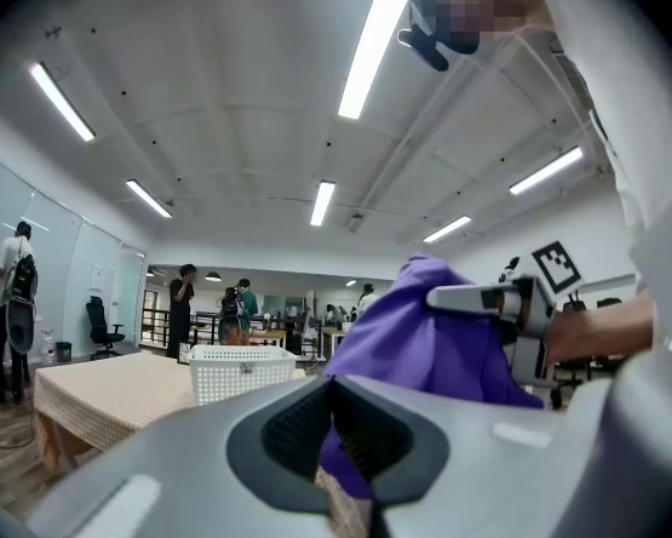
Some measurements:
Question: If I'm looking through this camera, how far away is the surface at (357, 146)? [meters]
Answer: 2.596

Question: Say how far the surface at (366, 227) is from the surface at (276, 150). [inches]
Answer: 113.3

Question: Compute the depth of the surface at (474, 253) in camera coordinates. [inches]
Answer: 164.1

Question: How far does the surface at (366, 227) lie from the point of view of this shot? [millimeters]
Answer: 4819

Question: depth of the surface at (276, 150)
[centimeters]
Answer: 274.9

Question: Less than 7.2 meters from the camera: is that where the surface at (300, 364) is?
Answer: yes

